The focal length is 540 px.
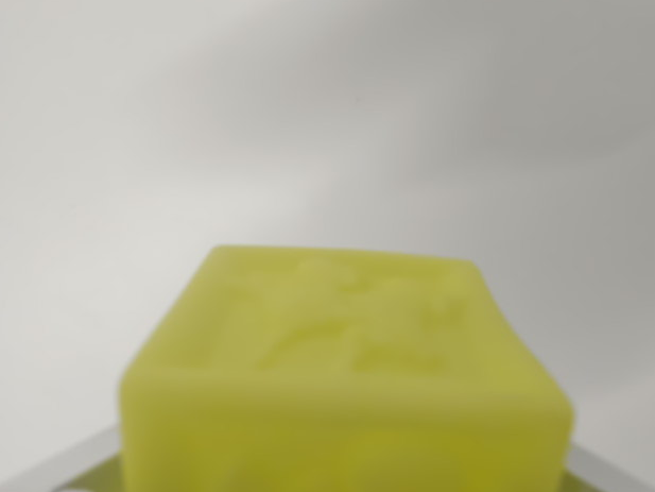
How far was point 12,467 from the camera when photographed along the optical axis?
0.925 ft

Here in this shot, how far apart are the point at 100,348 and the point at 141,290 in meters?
0.04

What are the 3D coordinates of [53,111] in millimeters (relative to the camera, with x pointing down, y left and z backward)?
(-55, 112, -224)

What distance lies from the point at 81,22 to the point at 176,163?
63 mm

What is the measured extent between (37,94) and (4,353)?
12.4 cm

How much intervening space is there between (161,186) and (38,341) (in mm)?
99

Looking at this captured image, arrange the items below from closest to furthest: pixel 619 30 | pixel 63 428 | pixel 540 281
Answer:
pixel 619 30 < pixel 540 281 < pixel 63 428

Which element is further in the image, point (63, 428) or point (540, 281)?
point (63, 428)

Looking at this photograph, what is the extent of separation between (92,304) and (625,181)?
243 millimetres

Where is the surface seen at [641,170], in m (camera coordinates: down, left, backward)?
(-0.032, -0.133, -0.227)

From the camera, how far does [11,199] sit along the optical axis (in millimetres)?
237

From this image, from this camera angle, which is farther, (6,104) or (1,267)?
(1,267)

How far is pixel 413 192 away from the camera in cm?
23.1

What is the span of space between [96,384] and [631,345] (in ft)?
0.84

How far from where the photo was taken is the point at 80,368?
0.861ft

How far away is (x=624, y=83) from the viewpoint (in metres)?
0.22

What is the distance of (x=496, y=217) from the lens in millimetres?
234

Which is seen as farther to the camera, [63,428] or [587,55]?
[63,428]

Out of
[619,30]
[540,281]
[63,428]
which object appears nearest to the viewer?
[619,30]

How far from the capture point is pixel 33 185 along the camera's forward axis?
0.769 ft

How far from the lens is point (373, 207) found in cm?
23.4

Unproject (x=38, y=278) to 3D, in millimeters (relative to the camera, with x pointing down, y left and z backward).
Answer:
(15, 131, -248)

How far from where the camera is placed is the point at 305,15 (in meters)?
0.21
